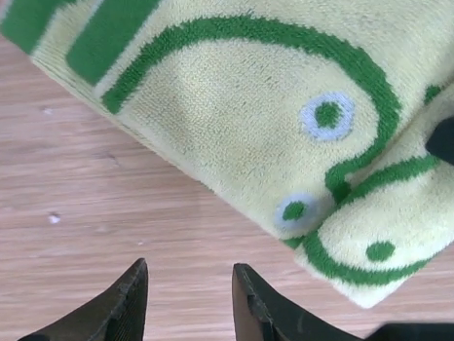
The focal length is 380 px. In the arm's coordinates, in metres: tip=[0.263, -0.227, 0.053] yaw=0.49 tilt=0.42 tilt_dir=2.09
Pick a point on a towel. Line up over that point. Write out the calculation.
Towel: pixel (299, 100)
Spot straight below the gripper: (194, 219)
Offset right in the image ≈ 0.040 m
Offset up in the image ≈ 0.060 m
Image right, in the arm's axes = (cos(yaw), sin(yaw)) = (cos(0.49), sin(0.49)) = (0.882, 0.471)
Image up, in the arm's axes = (-sin(yaw), cos(yaw)) = (-0.471, 0.882)
Move = offset right × image right + offset up × image up = 0.040 × (0.882, 0.471) + 0.060 × (-0.471, 0.882) = (0.007, 0.072) m
New position = tip + move = (0.263, -0.227) + (0.007, 0.072) = (0.270, -0.155) m
Length of the move = √(0.007² + 0.072²) = 0.072 m
Lined up before moving (within 0.02 m)? 0.072 ≥ 0.02, so no
